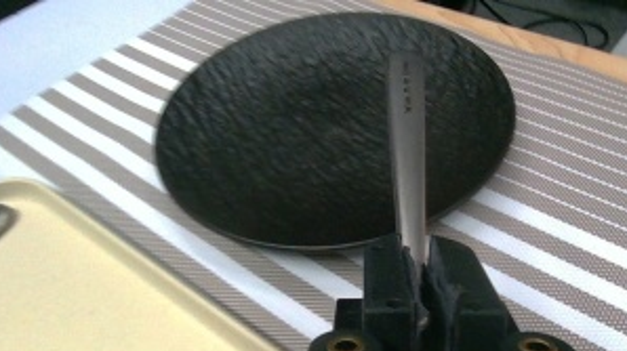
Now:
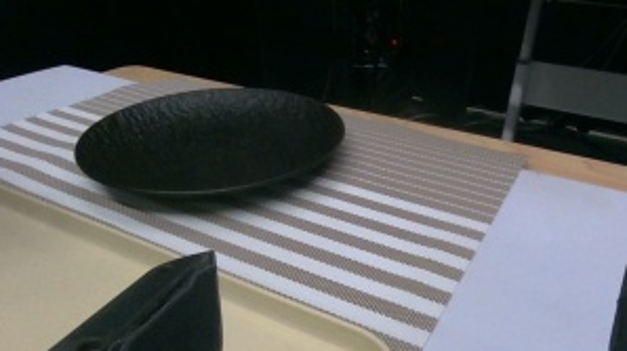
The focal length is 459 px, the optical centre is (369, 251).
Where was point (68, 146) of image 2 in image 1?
[146, 116]
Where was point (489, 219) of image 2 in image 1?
out of view
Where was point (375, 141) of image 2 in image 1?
[545, 107]
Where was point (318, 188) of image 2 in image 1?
[478, 208]
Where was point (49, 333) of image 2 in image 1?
out of view
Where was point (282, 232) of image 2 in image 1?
hidden
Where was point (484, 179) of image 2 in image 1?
out of view
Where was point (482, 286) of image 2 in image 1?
out of view
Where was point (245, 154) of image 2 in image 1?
[371, 143]
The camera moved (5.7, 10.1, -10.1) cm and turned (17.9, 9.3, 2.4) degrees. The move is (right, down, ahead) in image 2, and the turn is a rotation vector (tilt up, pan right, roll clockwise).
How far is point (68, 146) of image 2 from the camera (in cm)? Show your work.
Match in image 1: (146, 116)
Lens distortion: small
With the camera's turn undone = (146, 116) rotated by (-17.9, -9.3, -2.4) degrees = (54, 269)
Disparity in y = 269 - 146 = 123 px
Pixels from centre = 269 - 251 = 18 px
Depth = (focal length · move down - pixels from centre · move ahead) / disparity = (459 · 10.1 - 18 · (-10.1)) / 123 = (4635.9 - (-181.8)) / 123 = 4817.7 / 123 = 39.2 cm
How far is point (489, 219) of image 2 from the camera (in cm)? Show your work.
Match in image 1: out of view, so can't triangulate
Depth ≈ 31.8 cm
